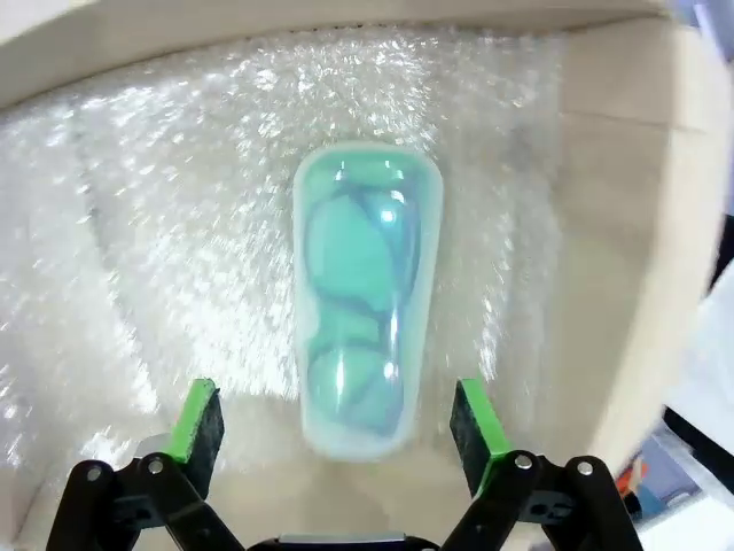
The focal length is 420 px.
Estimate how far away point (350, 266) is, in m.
0.175
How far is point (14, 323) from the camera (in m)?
0.186
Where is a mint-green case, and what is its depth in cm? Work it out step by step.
Position in the image: (367, 299)
Opposite edges: (295, 301), (429, 301)
Size in the image = 429 − 295 = 134 px
Physical size ≈ 6.2 cm
Depth = focal length × physical size / size in the image = 420 × 6.2 / 134 = 19.4 cm
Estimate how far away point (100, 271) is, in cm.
18.3
